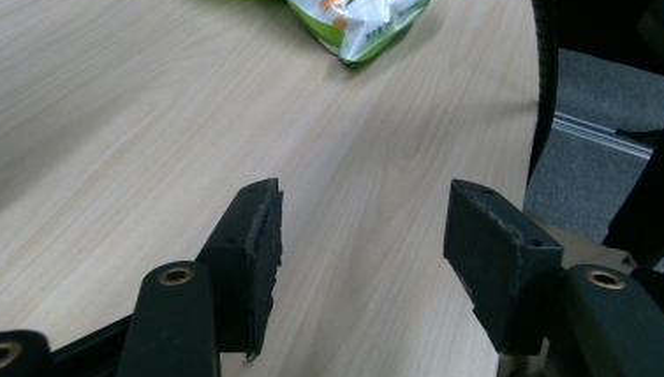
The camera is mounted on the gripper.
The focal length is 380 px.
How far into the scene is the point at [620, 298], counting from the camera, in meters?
About 0.06 m from the camera.
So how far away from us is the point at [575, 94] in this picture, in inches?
Looks like 51 in.
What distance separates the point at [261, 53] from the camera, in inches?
Around 11 in.
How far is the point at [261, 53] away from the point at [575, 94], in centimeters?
The distance is about 136 cm.
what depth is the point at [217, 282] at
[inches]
It's about 3 in away.
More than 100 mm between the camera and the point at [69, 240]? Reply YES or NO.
YES
